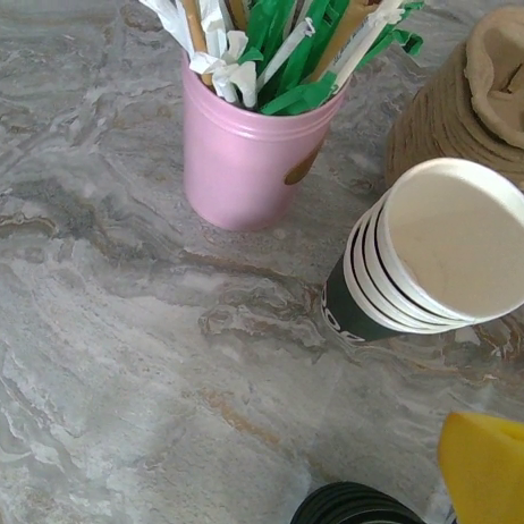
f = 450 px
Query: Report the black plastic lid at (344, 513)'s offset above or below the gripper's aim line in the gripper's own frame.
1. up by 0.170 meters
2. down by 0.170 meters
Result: 2
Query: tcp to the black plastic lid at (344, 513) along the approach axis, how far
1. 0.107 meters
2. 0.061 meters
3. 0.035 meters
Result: 1
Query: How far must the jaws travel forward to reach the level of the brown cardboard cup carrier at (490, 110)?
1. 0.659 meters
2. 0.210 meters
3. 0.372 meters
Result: 2
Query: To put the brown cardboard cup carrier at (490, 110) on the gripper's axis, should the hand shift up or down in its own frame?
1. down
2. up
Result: 2
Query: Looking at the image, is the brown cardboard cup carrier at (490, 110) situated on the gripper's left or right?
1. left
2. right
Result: 2
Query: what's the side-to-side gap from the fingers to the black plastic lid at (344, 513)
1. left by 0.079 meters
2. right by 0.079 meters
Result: 2
